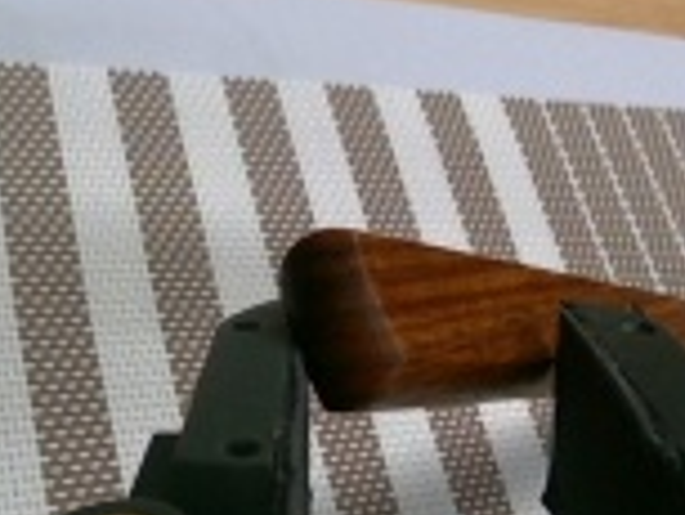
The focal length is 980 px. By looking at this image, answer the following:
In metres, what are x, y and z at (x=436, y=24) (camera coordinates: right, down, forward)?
(0.022, -0.054, 0.232)

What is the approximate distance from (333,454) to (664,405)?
0.089 metres

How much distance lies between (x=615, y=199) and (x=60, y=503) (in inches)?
5.64

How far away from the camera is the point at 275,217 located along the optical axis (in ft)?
0.604

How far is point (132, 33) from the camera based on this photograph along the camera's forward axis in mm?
193

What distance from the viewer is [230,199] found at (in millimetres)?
182

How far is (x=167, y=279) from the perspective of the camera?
0.551 feet

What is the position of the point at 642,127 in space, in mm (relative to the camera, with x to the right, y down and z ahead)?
(74, -32, 244)

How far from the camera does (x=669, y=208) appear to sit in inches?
9.16

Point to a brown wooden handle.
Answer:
(432,324)

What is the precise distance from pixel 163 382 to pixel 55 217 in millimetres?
34

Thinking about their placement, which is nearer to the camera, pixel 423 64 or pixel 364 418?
pixel 364 418

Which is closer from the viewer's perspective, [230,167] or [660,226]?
[230,167]

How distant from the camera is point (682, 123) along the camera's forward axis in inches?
9.93

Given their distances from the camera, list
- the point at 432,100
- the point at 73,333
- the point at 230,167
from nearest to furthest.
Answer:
the point at 73,333 < the point at 230,167 < the point at 432,100

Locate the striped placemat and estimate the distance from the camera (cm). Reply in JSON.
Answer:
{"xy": [73, 212], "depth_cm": 16.7}

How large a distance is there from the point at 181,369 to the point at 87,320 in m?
0.017

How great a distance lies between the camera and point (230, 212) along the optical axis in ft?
0.592

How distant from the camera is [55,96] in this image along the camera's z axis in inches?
7.01
